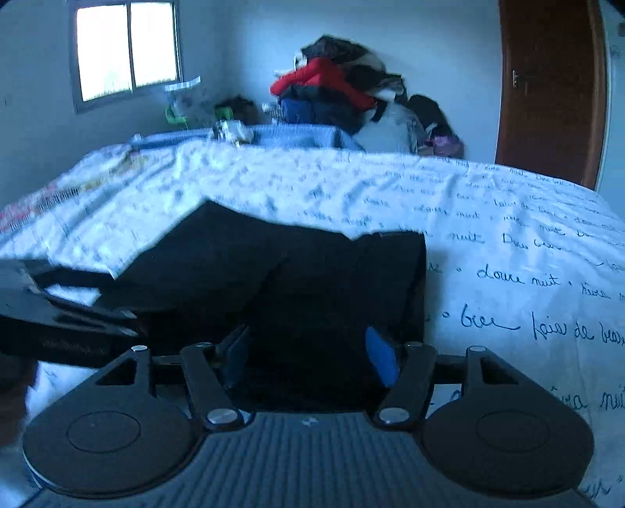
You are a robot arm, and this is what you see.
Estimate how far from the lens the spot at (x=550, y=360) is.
about 13.4 cm
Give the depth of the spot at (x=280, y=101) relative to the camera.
about 160.8 cm
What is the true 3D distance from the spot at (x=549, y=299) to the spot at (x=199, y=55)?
about 332.1 cm
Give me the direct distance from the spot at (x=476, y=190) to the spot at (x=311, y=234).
about 27.0 cm
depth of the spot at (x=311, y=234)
about 25.9 cm
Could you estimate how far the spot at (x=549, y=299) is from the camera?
about 17.7 cm
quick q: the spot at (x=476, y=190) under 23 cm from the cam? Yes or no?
no
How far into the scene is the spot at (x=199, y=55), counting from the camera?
about 226.8 cm
